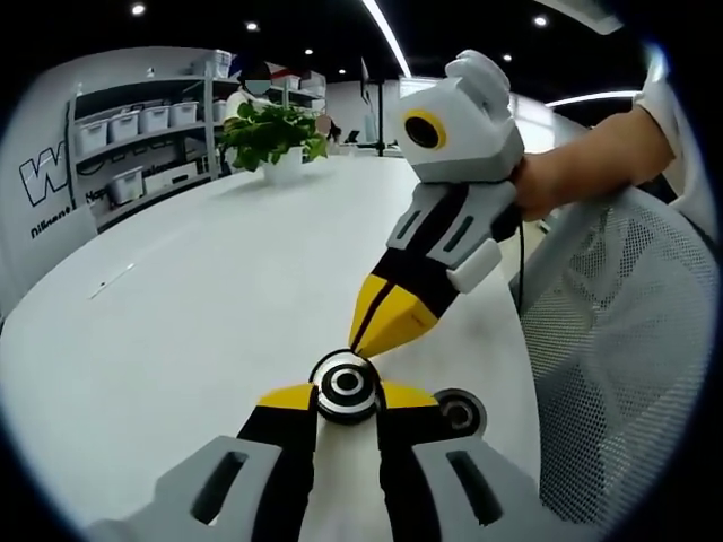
Distance of point column 267, row 250 from the lens in millimetres? Answer in JSON. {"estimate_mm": 324}
What's the z-distance of the small metal wheel at column 345, row 385 from the camera in millimetres? Answer in JSON. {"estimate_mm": 134}
Answer this for the image: point column 513, row 110 closer to the camera than point column 491, row 353? Answer in JSON. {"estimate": false}
Of the two, point column 398, row 308 and point column 346, row 112, which one is farther back? Answer in JSON. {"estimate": "point column 346, row 112"}
Give the depth of point column 325, row 305 relative to the camera. (in millimetres) Answer in JSON. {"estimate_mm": 226}
Depth reading at point column 463, row 446 in millimetres? Answer in JSON. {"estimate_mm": 54}
